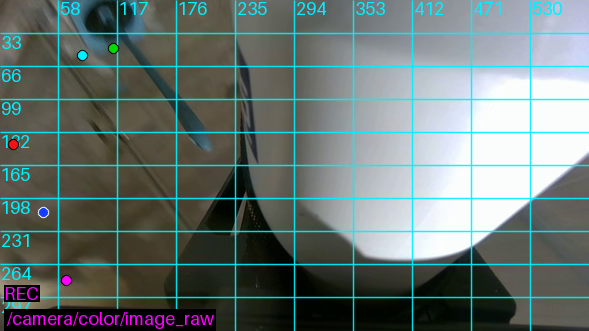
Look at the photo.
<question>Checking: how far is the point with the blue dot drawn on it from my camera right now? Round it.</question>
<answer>53 cm</answer>
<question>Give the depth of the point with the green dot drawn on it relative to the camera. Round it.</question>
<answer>39 cm</answer>
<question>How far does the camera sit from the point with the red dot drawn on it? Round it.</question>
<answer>43 cm</answer>
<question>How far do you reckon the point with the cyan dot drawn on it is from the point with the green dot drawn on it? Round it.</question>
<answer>4 cm</answer>
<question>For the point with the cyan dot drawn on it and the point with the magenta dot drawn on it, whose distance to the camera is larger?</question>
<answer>the point with the magenta dot drawn on it</answer>
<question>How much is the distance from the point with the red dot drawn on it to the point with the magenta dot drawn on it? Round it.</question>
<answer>36 cm</answer>
